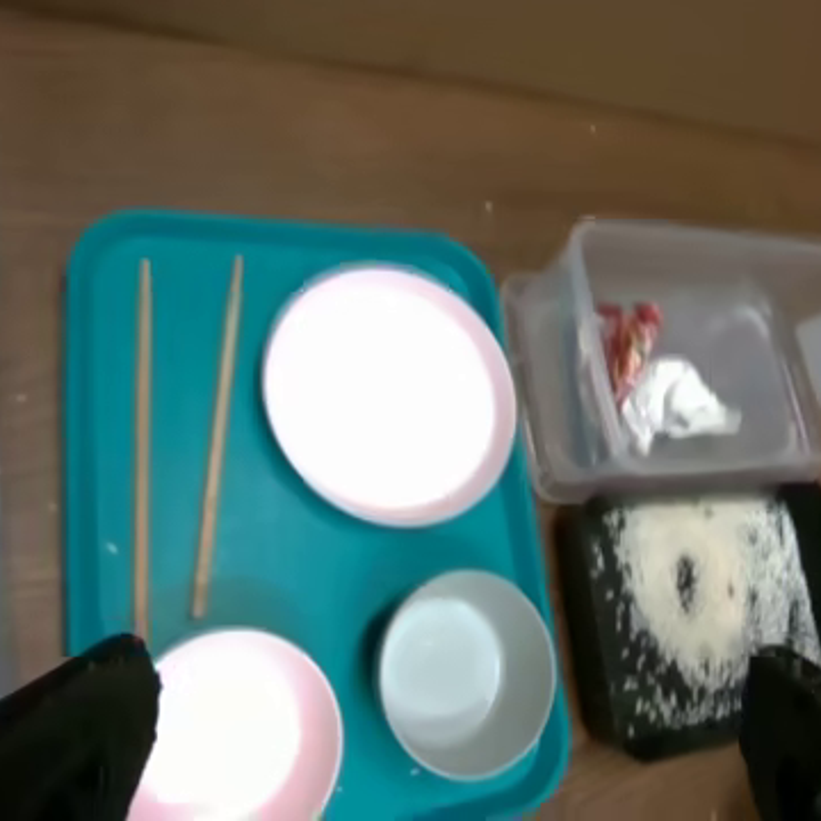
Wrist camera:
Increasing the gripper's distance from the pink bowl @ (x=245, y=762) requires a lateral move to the right.
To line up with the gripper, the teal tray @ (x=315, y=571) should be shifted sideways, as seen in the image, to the right.
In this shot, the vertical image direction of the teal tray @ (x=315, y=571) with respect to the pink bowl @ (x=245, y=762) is up.
